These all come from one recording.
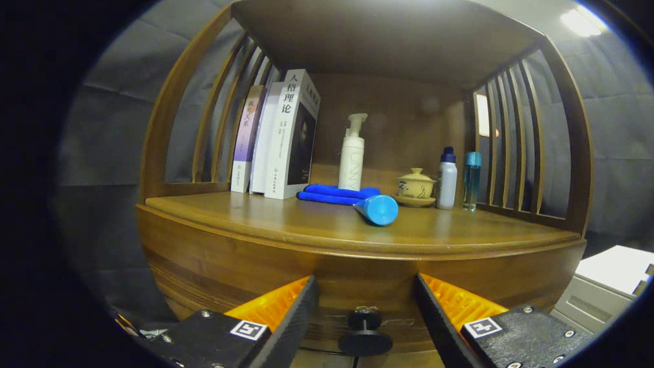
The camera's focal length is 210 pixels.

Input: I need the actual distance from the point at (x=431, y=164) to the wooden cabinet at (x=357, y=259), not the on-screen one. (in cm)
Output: roughly 41.3 centimetres
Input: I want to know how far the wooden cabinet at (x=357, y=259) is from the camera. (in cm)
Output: roughly 14.3 centimetres
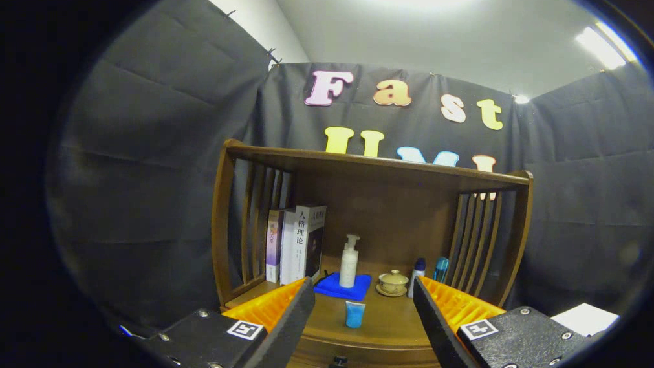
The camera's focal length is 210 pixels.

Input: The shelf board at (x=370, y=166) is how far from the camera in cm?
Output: roughly 32.4 centimetres
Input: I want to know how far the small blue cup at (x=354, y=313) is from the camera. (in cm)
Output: roughly 34.0 centimetres
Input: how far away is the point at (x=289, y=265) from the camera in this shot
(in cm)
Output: roughly 49.8 centimetres
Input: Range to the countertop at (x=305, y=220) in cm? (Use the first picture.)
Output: roughly 20.7 centimetres
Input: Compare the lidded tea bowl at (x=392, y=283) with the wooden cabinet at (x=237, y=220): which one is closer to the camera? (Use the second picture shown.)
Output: the lidded tea bowl
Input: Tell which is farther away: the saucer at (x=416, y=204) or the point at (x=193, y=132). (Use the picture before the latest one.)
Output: the point at (x=193, y=132)
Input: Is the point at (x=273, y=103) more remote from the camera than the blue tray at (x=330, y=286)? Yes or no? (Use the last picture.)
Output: yes
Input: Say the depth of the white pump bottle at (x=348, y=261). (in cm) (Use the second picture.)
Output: roughly 52.2 centimetres
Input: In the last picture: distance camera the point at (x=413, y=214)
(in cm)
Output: roughly 59.1 centimetres
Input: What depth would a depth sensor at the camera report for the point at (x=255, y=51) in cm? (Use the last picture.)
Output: roughly 111.0 centimetres
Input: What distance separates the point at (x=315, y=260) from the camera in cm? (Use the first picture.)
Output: roughly 14.8 centimetres
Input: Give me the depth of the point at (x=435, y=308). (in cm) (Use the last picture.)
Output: roughly 8.5 centimetres
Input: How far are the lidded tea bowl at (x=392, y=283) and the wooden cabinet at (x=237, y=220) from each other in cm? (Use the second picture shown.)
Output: roughly 84.6 centimetres
